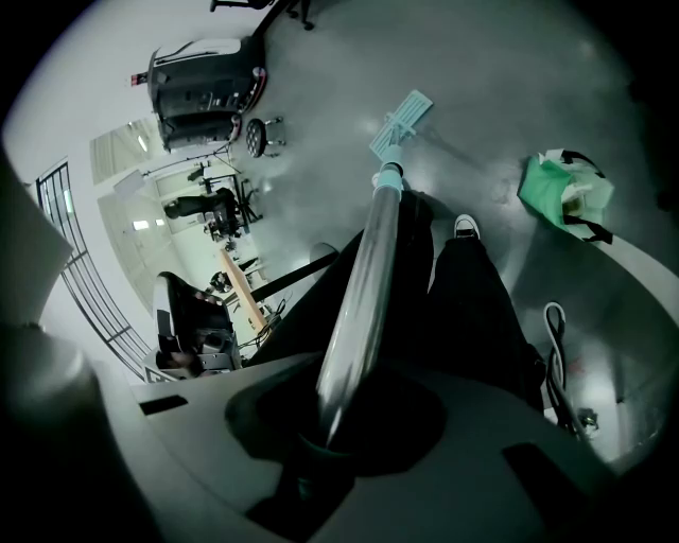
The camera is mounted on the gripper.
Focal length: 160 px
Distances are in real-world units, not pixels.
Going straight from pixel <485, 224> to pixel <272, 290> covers 1201 mm.
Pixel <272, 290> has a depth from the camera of 992 mm.
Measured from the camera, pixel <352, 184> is 928 mm away.
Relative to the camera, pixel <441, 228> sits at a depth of 687 mm.
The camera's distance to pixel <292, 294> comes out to 2821 mm.
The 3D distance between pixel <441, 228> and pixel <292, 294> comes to 2592 mm.
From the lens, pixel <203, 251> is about 5859 mm away.
